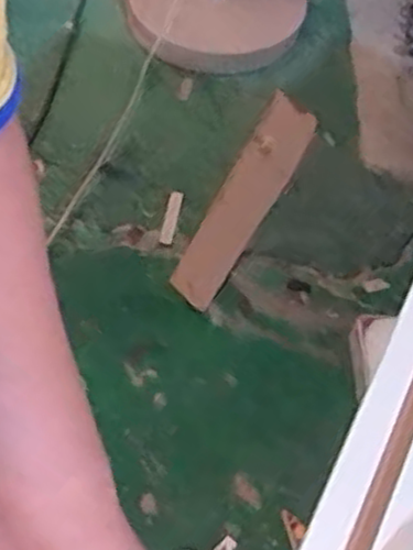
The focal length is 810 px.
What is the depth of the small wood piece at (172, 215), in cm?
143.6
